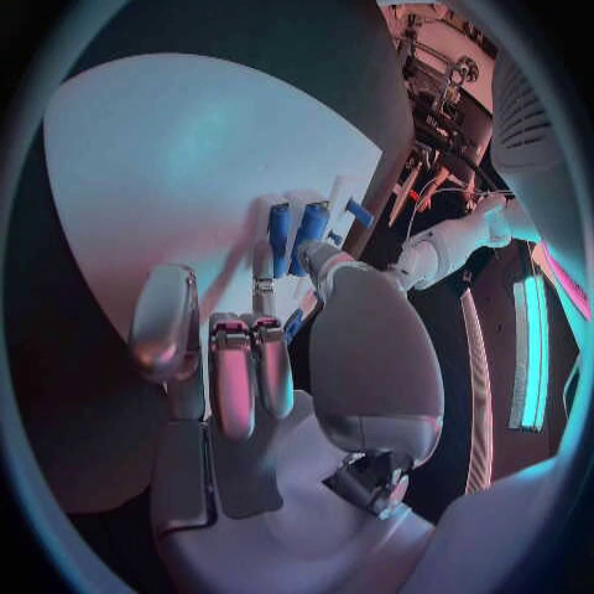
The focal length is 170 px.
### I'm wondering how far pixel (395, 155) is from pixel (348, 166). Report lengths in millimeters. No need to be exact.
301 mm

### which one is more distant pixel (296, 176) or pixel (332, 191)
pixel (332, 191)

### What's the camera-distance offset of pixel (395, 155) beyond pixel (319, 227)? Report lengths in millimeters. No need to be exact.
191 mm

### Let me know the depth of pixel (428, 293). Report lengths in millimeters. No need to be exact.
1694 mm

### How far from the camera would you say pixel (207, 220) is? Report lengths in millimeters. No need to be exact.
91 mm

